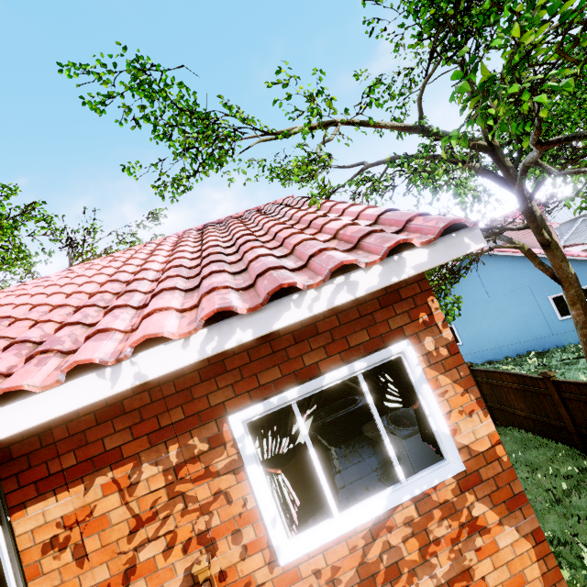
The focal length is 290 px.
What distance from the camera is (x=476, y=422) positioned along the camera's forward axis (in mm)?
3078

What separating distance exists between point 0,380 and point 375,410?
3371 mm

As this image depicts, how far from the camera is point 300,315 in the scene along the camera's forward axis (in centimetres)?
245

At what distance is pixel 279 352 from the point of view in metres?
2.99

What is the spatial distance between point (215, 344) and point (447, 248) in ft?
7.25

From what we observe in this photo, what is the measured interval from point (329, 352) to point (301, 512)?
2842mm

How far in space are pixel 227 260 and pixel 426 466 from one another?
368 cm

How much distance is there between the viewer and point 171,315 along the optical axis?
2.57 metres

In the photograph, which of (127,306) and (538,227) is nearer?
(127,306)

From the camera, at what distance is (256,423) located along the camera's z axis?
3033 millimetres

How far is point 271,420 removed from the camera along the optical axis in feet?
10.00

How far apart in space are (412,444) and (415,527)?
102 centimetres

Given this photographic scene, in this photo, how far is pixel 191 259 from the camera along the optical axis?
4.57 metres

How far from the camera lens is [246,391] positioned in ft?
9.53

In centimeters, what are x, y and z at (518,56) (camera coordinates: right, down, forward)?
(250, -263, 326)

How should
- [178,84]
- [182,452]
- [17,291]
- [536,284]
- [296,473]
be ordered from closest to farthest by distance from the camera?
[182,452], [296,473], [17,291], [178,84], [536,284]

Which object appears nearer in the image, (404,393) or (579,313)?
(404,393)

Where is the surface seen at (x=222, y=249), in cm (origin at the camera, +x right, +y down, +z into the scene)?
(-109, -68, 451)

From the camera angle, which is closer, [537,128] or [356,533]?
[356,533]

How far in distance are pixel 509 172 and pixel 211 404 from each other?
36.1 feet

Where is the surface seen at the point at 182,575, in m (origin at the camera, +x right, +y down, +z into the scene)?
(-0.99, 2.50, 2.61)

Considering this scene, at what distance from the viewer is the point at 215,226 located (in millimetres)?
7062

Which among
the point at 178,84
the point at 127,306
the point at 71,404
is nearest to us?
the point at 71,404
